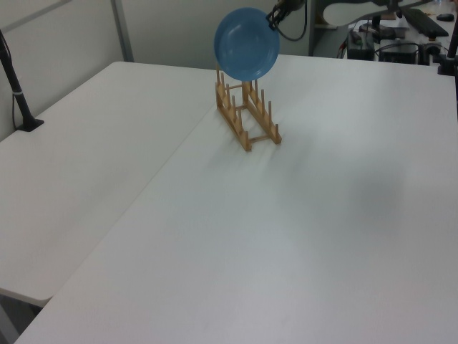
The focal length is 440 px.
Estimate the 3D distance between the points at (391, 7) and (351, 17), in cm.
8.4
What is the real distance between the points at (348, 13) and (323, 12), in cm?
5.6
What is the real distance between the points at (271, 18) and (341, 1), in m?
0.26
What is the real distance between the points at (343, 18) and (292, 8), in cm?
20.0
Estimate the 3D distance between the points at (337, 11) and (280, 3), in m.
0.22
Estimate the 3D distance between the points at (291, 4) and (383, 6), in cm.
25.8
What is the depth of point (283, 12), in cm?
115.2
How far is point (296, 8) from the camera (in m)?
1.11
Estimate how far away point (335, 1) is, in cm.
93.0
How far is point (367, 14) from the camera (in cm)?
94.0
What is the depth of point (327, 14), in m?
0.96
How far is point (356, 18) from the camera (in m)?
0.95
